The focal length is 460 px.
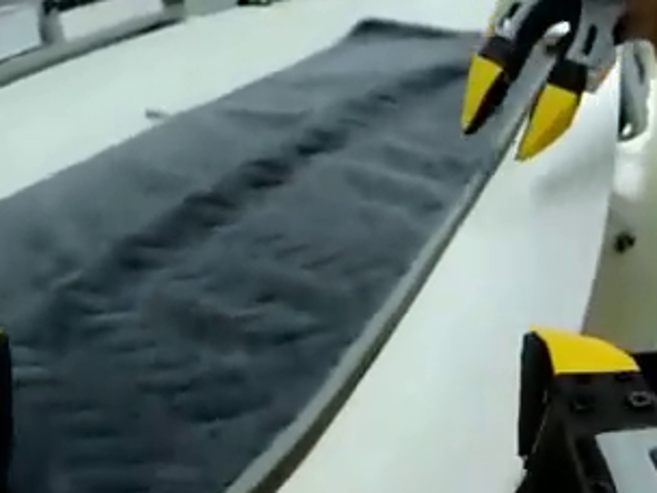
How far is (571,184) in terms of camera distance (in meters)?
0.259

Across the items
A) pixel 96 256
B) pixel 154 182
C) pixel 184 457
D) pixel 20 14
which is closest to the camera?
pixel 184 457

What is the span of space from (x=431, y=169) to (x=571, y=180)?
9.4cm

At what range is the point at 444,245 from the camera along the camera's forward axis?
9.05 inches

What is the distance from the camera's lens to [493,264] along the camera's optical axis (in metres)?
0.216

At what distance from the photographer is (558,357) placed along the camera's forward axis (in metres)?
0.091

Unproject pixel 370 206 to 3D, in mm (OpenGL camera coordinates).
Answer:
(24, 22, -262)

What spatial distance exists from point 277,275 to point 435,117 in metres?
0.208

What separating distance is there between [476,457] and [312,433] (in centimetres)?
5.7

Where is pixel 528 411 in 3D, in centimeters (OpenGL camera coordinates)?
(4.4, -3.8, -9.0)

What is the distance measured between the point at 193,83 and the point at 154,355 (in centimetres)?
47.5

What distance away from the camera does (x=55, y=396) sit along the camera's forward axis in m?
0.162

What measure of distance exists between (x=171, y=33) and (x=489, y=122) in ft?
3.226

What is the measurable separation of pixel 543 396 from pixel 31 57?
2472mm

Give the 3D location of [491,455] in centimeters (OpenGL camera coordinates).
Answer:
(5.6, -7.3, -13.8)

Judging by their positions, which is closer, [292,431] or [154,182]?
[292,431]

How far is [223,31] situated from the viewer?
3.027ft

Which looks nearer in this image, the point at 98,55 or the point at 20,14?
the point at 98,55

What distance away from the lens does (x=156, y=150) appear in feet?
1.214

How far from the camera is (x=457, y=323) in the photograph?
0.191 m

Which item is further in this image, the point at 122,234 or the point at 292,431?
the point at 122,234

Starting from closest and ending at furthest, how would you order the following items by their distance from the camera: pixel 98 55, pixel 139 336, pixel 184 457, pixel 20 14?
pixel 184 457, pixel 139 336, pixel 98 55, pixel 20 14

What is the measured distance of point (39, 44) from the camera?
1925 millimetres
